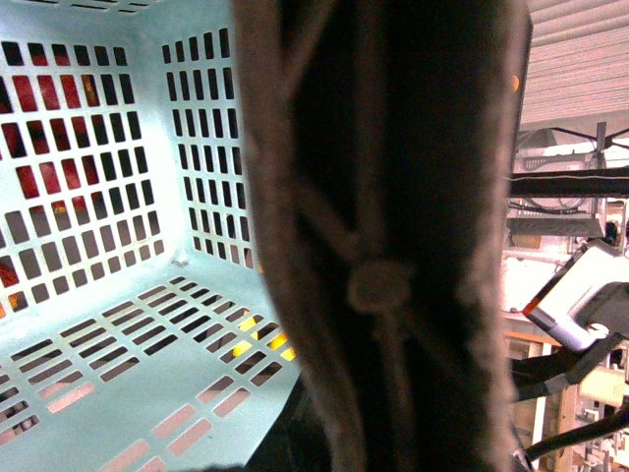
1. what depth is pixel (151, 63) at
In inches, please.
10.9 inches
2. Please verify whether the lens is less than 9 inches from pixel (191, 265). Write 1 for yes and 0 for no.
0
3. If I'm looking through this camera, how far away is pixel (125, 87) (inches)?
10.9 inches
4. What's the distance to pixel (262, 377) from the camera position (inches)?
9.4 inches
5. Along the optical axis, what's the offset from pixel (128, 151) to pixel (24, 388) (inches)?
-2.4 inches
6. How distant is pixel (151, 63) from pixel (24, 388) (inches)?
8.9 inches
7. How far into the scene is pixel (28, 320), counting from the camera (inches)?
10.3 inches
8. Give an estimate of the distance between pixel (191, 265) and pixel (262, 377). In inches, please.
5.4 inches
